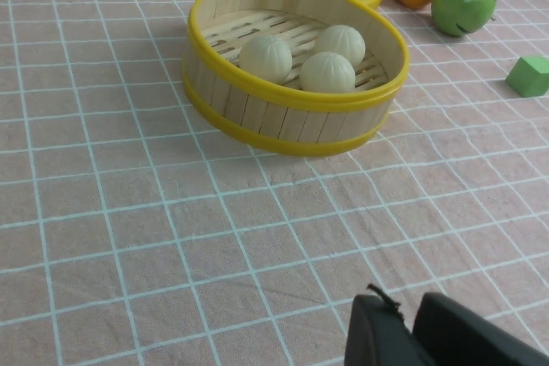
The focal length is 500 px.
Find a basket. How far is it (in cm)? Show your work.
Location: (291, 121)
Opposite edges: (182, 78), (406, 78)
Apparent size = 406 - 182 = 224 px
Real size ≈ 21.5 cm
Distance = focal length × real size / apparent size = 500 × 21.5 / 224 = 48.0 cm
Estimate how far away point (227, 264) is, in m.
0.390
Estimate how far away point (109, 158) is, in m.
0.445
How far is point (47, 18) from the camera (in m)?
0.581
